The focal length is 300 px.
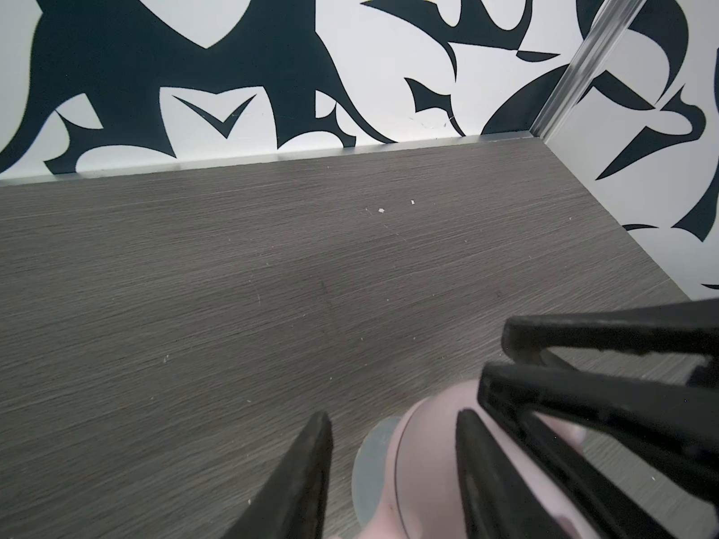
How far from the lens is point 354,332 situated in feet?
0.991

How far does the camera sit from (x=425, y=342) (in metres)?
0.307

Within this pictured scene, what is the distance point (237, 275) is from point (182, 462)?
150mm

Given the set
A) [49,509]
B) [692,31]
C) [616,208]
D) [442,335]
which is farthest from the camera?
[616,208]

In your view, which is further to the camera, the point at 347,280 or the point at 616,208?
the point at 616,208

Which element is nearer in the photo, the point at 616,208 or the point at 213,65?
the point at 213,65

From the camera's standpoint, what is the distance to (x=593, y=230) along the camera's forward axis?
1.477ft

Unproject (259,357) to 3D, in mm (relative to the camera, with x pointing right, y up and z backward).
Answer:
(-86, -72, -278)

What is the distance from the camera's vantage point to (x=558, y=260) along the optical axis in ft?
1.322

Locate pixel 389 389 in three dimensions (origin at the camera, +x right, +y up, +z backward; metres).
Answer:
(0.029, -0.102, -0.277)

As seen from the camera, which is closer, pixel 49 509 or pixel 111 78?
pixel 49 509

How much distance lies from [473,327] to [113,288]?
35.0 centimetres

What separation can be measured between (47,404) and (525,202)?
569 millimetres

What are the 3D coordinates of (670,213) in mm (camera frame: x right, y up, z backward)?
(504, 85, -436)

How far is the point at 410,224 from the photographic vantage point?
0.394m

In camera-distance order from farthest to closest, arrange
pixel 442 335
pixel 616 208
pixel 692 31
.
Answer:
pixel 616 208 > pixel 692 31 > pixel 442 335

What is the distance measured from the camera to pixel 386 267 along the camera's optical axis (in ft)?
1.150

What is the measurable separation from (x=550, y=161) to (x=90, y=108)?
0.672 m

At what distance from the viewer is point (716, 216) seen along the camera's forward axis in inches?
15.22

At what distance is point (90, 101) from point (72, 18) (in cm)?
6.9

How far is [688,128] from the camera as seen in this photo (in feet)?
1.294

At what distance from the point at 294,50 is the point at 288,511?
1.340 ft

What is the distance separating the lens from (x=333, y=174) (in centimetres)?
42.0
